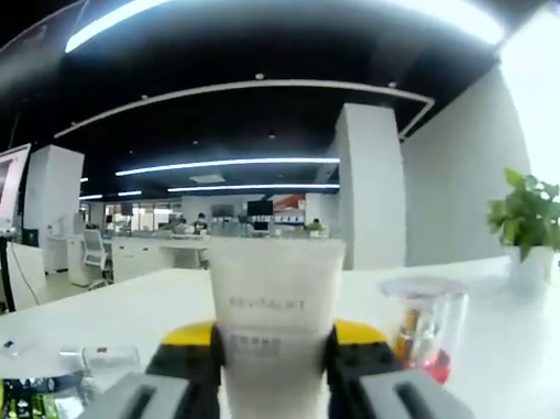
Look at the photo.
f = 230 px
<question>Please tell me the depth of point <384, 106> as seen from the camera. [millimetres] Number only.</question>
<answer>2738</answer>
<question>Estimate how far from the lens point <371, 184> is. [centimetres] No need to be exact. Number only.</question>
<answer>255</answer>
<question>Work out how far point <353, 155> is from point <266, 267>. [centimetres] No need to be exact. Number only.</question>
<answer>274</answer>
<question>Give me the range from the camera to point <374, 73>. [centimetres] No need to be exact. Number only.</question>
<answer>218</answer>
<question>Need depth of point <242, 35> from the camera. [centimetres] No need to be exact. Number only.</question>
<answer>175</answer>
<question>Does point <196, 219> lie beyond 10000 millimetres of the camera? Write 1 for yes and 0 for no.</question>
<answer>0</answer>
